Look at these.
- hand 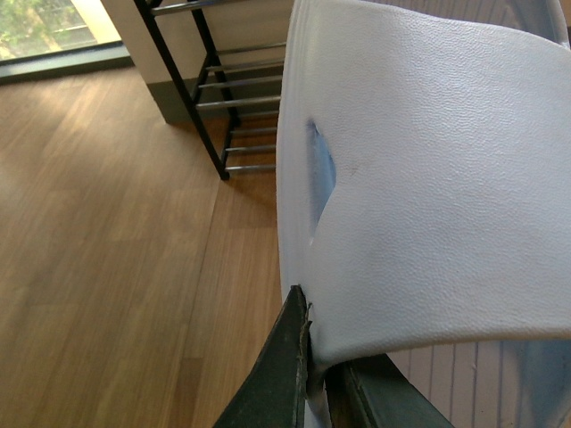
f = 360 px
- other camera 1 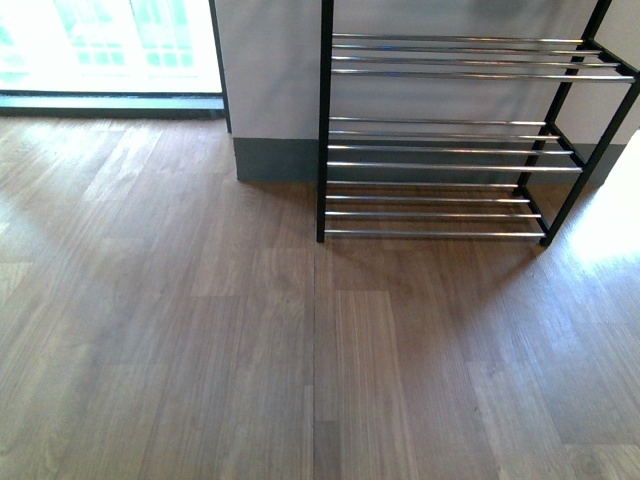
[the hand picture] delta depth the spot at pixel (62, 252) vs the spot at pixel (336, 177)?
I'd say 693 millimetres.
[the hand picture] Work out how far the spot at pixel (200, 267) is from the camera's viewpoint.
I'd say 680 millimetres.
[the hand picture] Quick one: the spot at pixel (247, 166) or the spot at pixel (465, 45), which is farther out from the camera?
That would be the spot at pixel (247, 166).
